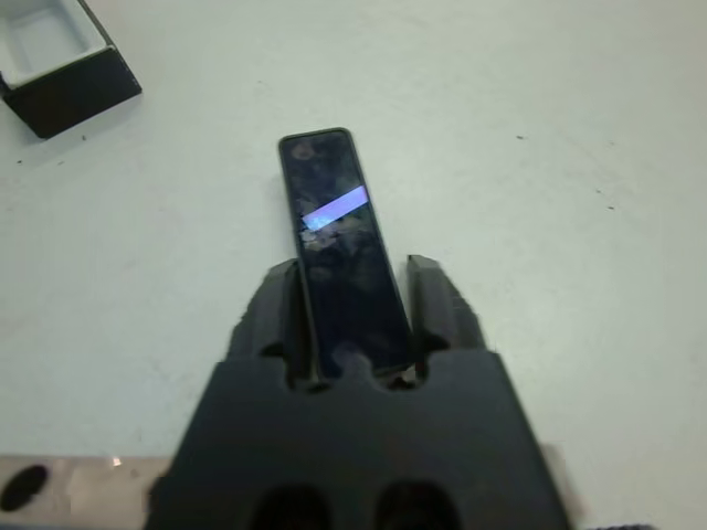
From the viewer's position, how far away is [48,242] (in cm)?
12.3

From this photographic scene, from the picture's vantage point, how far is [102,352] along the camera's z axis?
0.358 ft

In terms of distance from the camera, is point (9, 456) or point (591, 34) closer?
point (9, 456)

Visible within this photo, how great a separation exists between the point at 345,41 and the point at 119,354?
180mm

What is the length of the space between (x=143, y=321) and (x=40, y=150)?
10.0 centimetres

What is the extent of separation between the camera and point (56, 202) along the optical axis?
0.425 feet

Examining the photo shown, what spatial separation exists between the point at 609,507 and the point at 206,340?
14.0cm

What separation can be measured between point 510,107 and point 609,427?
0.475 feet

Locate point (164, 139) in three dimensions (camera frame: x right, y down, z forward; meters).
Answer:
(-0.088, -0.063, 0.144)

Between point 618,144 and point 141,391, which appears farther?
point 618,144

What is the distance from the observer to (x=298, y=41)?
6.77 inches

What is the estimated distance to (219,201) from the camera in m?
0.13

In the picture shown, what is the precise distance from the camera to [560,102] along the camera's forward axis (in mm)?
164

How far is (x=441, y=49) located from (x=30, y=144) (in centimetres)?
20.3

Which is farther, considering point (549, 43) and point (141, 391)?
point (549, 43)

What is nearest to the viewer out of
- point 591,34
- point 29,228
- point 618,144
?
point 29,228

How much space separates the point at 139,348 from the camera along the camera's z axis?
0.11 meters

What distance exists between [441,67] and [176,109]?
0.13m

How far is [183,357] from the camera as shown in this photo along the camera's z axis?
4.33 inches

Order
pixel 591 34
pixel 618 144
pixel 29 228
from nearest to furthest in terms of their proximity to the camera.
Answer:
pixel 29 228 < pixel 618 144 < pixel 591 34

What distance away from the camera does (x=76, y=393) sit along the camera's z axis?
0.342 feet

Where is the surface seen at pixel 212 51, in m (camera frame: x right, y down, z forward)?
(-0.078, -0.119, 0.167)

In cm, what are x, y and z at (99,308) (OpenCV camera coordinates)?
(-9.3, 0.9, 11.5)
